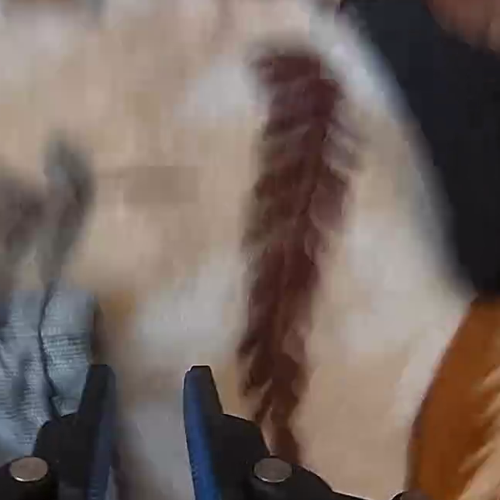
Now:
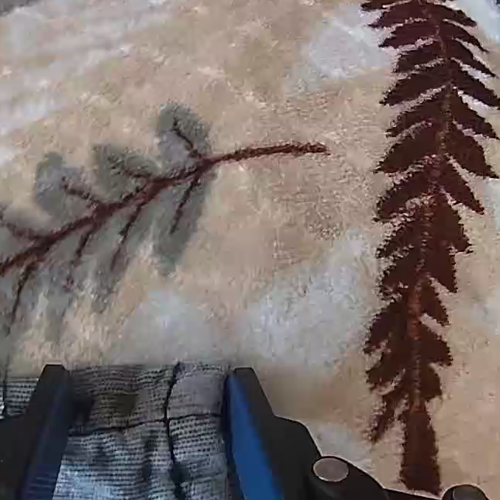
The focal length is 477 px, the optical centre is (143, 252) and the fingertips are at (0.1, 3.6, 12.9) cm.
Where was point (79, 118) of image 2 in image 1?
out of view
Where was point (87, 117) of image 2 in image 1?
out of view
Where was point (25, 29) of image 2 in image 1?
out of view
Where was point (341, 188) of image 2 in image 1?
[213, 213]
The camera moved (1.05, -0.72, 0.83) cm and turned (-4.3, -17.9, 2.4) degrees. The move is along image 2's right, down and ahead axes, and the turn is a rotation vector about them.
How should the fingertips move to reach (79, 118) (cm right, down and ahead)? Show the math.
Match in image 1: out of view, so can't triangulate
Depth ≈ 16.3 cm
Right of the camera ≈ -2.3 cm
Down from the camera ≈ -4.7 cm
Offset = (right, down, depth) - fingertips = (-2.3, -4.7, 16.3) - (0.1, 3.6, 12.9) = (-2.4, -8.3, 3.4) cm
Between the fingers? no
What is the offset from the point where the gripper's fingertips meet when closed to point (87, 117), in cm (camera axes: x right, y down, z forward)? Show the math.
Match in image 1: out of view, so can't triangulate
Depth ≈ 16.3 cm
Right of the camera ≈ -2.0 cm
Down from the camera ≈ -4.8 cm
Offset = (right, down, depth) - fingertips = (-2.0, -4.8, 16.3) - (0.1, 3.6, 12.9) = (-2.1, -8.4, 3.4) cm
Between the fingers? no
